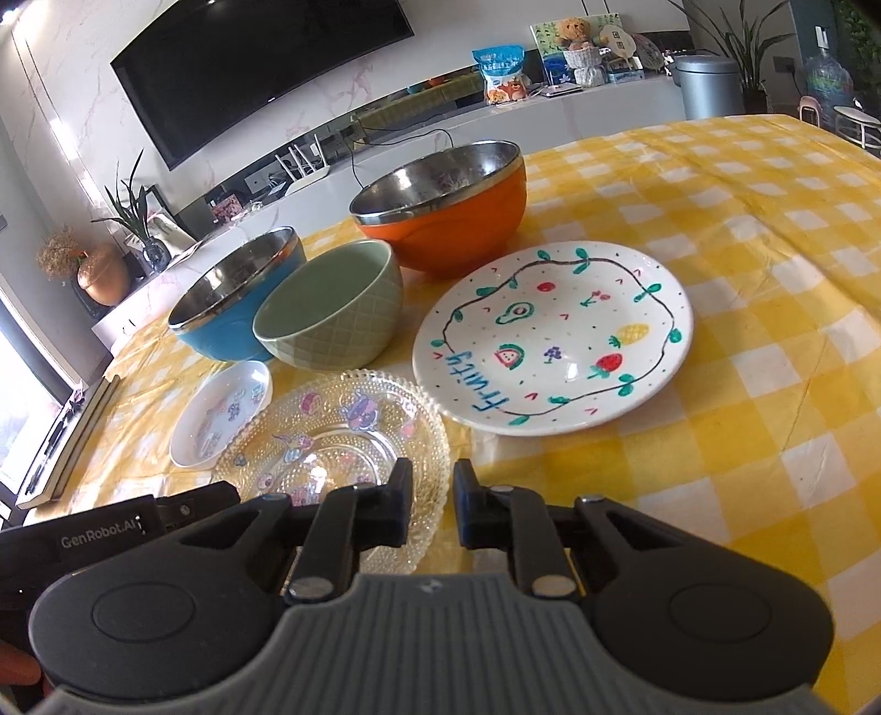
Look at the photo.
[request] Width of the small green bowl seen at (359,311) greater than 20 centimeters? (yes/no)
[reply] No
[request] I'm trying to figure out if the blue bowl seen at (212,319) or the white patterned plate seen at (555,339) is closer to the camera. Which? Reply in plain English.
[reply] The white patterned plate is in front.
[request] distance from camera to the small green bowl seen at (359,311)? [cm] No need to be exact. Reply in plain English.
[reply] Its depth is about 21 centimeters.
